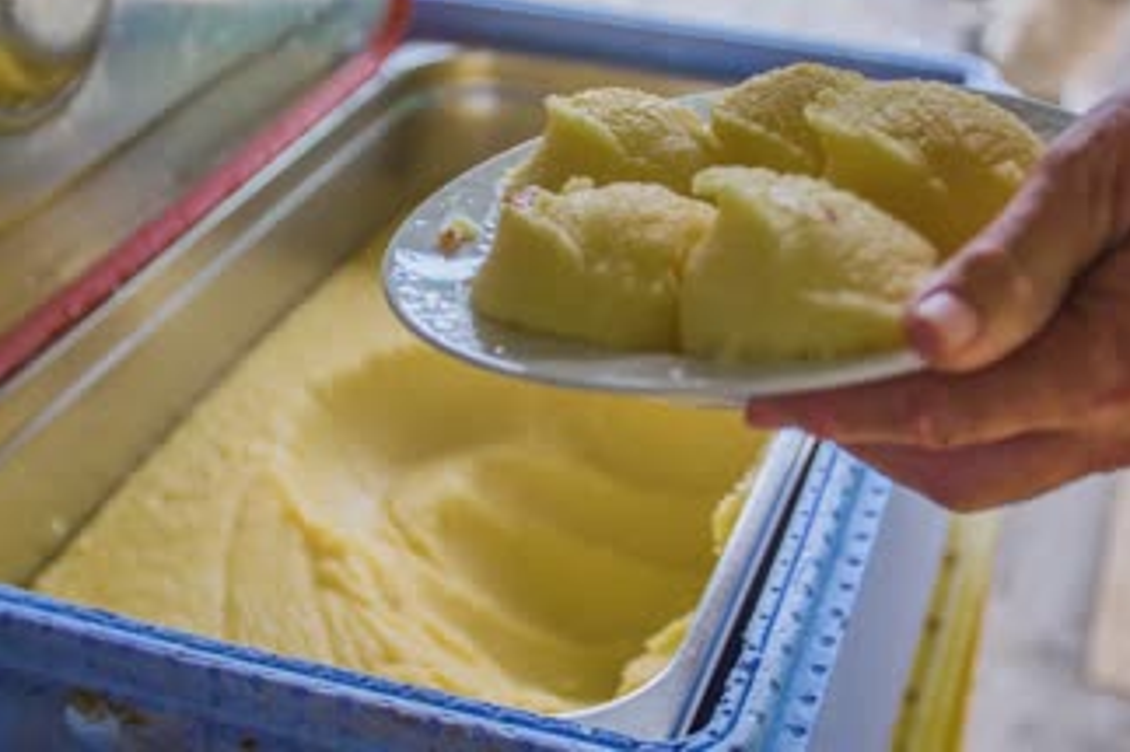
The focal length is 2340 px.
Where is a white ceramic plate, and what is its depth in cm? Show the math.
Pixel: (582, 365)
Opposite edges: (386, 288), (918, 358)
Span in pixels = √((918 − 386)² + (358 − 288)²) = 537 px
Real span ≈ 18.0 cm
Depth = focal length × real span / span in pixels = 2340 × 18.0 / 537 = 78.4 cm
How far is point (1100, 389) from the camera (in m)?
0.773
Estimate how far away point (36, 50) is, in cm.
102.1
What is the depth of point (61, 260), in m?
1.059
